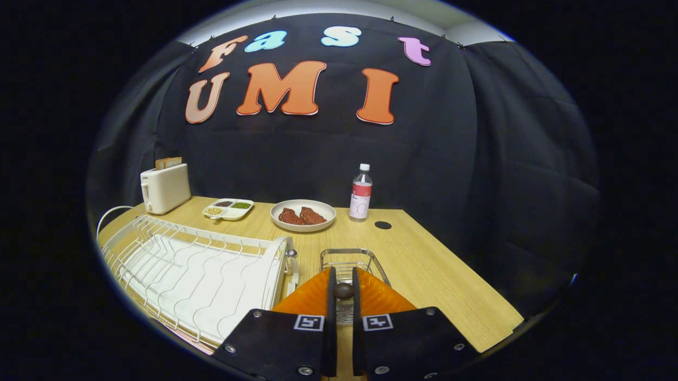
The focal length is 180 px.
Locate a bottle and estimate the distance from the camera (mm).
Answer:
[361, 193], 505 mm

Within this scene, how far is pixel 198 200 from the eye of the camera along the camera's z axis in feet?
1.681

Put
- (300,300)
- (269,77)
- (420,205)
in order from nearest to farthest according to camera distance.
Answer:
(300,300)
(269,77)
(420,205)

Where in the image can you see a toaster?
(165,187)

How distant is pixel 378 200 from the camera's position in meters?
0.689

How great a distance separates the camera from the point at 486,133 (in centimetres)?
54.2

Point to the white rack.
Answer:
(192, 270)

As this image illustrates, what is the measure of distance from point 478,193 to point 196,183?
4.189 feet

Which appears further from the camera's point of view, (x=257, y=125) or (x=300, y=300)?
(x=257, y=125)

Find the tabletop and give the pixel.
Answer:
(435, 270)

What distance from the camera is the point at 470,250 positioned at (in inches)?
24.69

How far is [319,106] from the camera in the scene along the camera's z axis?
1.855 ft

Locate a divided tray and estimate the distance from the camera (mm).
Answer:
(228, 208), 475 mm

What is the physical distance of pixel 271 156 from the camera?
1.981 feet

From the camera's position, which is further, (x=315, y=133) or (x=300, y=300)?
(x=315, y=133)

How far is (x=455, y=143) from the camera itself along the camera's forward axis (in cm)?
62.1

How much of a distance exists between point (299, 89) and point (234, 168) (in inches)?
16.68

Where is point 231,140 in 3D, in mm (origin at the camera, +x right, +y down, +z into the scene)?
(-422, -228, 573)

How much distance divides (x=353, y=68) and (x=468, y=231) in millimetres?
965

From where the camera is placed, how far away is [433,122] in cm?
59.7

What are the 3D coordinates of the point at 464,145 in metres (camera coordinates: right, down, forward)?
(0.557, -0.238, 0.624)

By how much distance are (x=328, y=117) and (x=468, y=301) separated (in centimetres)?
70.7

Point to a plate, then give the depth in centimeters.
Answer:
[303, 214], 48.2 centimeters
